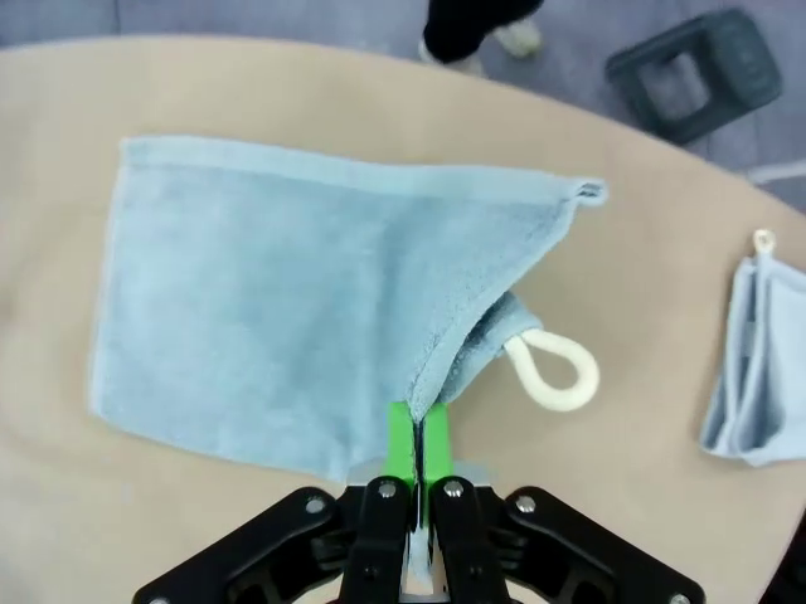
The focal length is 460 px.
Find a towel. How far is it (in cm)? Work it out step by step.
Pixel: (277, 302)
Endpoints: (329, 479), (360, 162)
Span in the image = sqrt((360 - 329)^2 + (479 - 162)^2) = 319 px
Actual span: about 21.0 cm
Distance = focal length * actual span / span in the image = 460 * 21.0 / 319 = 30.3 cm
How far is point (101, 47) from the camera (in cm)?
24.7
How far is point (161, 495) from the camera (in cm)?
28.7
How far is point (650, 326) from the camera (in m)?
0.306
